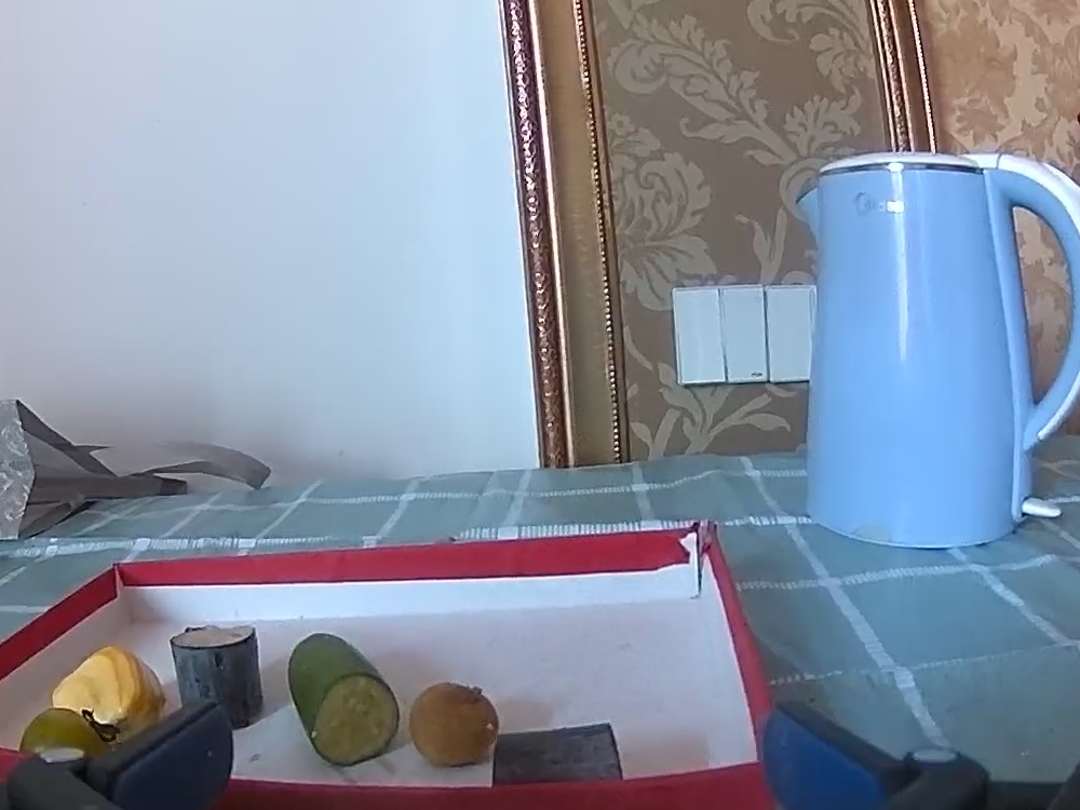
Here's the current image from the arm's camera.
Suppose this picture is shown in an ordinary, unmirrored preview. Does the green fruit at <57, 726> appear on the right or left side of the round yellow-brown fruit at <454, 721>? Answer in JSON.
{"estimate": "left"}

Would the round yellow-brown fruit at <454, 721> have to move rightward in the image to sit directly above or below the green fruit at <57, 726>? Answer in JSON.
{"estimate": "no"}

